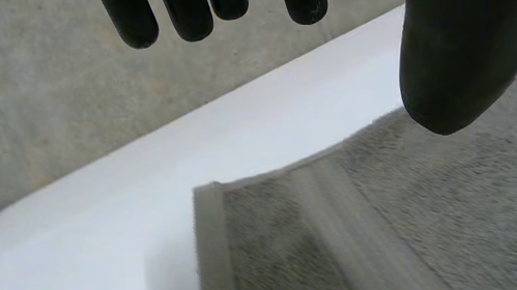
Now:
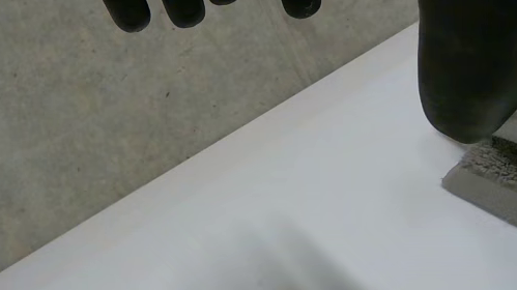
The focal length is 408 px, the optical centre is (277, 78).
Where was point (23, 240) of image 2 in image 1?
[45, 169]
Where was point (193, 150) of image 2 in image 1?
[211, 96]
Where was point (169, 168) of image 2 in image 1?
[187, 111]
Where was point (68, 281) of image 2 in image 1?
[94, 210]
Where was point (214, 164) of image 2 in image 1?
[235, 110]
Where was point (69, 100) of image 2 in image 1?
[93, 38]
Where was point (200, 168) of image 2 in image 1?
[220, 113]
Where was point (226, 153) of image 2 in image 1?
[246, 101]
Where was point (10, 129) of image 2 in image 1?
[35, 62]
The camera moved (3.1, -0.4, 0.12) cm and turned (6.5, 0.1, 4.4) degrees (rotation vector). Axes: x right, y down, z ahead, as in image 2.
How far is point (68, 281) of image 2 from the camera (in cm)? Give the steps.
Same point in image 1: (94, 210)
Lens distortion: small
Without the rotation = (94, 210) rotated by (-6.5, -0.1, -4.4) degrees = (98, 278)
Shift in x = 98 - 68 = 30 px
Pixels from centre = 98 - 277 = -179 px
Depth = (focal length · move right - pixels from centre · move ahead) / shift = (408 · 3.1 - (-179) · 0.12) / 30 = (1264.8 - (-21.48)) / 30 = 1286.28 / 30 = 42.9 cm
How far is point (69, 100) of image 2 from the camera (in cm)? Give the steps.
Same point in image 1: (93, 38)
Lens distortion: small
Without the rotation = (93, 38) rotated by (-6.5, -0.1, -4.4) degrees = (92, 99)
Shift in x = 92 - 69 = 23 px
Pixels from centre = 92 - 277 = -185 px
Depth = (focal length · move right - pixels from centre · move ahead) / shift = (408 · 3.1 - (-185) · 0.12) / 23 = (1264.8 - (-22.2)) / 23 = 1287 / 23 = 56.0 cm
